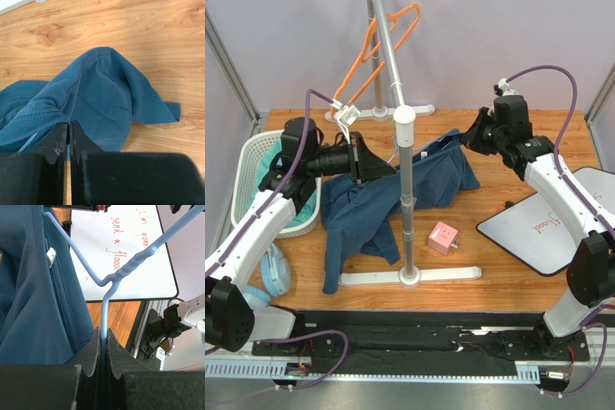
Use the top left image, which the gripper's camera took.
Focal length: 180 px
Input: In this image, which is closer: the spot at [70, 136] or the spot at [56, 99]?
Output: the spot at [70, 136]
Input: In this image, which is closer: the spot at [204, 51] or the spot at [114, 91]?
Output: the spot at [114, 91]
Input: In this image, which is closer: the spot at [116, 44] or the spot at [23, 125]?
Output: the spot at [23, 125]
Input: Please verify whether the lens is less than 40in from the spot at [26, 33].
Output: yes
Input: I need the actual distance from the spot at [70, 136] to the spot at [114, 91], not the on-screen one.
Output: around 4.8in
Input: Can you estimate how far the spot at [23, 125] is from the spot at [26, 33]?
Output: around 16.6in
